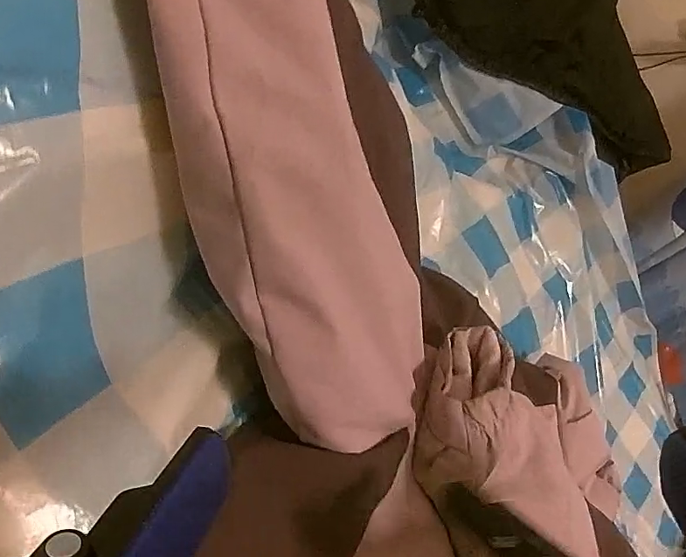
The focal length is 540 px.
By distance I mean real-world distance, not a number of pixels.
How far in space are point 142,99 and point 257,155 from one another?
0.05 m

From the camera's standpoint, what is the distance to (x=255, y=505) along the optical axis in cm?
21.1

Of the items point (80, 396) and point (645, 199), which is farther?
point (645, 199)

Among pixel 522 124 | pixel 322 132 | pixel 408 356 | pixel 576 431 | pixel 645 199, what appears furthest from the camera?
pixel 645 199

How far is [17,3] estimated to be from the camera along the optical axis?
0.14m

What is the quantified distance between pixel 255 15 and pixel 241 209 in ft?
0.26

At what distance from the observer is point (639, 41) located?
92.8 centimetres

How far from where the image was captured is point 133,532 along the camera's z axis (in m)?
0.08

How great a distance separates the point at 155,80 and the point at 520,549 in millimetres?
240

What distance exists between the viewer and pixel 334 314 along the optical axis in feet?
0.80

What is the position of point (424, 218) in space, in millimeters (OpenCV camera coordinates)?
(74, -55, 488)

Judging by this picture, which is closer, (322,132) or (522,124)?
(322,132)

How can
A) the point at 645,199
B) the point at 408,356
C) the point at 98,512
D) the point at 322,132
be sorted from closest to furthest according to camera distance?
the point at 98,512, the point at 322,132, the point at 408,356, the point at 645,199

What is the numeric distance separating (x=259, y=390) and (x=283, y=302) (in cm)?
6.4

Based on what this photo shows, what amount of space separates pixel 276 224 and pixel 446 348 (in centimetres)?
18.4

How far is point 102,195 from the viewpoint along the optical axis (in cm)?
19.7

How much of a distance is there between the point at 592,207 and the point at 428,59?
0.959 feet

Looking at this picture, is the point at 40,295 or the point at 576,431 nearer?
the point at 40,295

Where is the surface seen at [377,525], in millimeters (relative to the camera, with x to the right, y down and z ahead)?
(15, 132, 268)

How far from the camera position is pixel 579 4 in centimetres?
59.8

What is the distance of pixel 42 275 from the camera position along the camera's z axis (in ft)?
0.60

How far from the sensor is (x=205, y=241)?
220mm

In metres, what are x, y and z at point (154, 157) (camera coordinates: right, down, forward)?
(-0.080, -0.049, 0.212)
